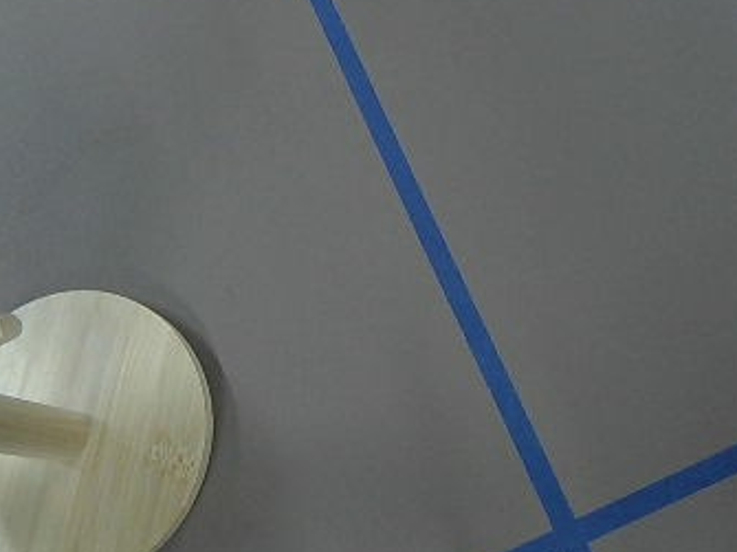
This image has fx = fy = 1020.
The z-distance from the camera to the surface at column 269, row 352 is 46cm.
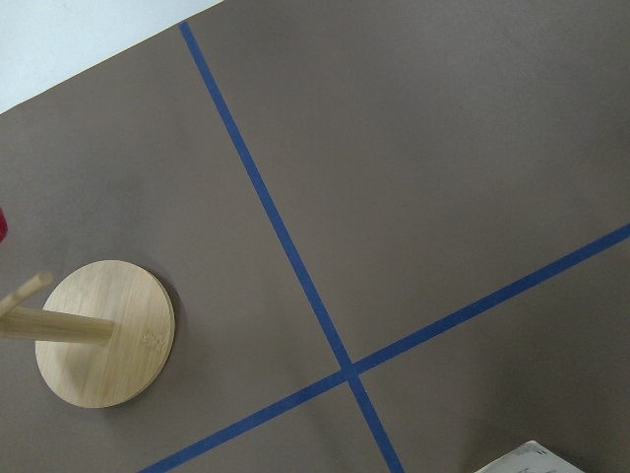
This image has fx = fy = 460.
The z-distance from the camera to the surface at column 295, row 178 is 43cm.
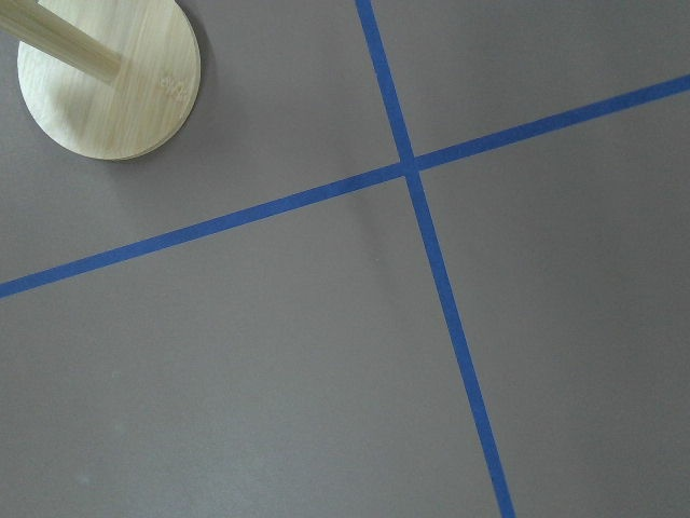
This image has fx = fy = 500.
The z-distance from the camera to the surface at column 168, row 387 is 38cm.
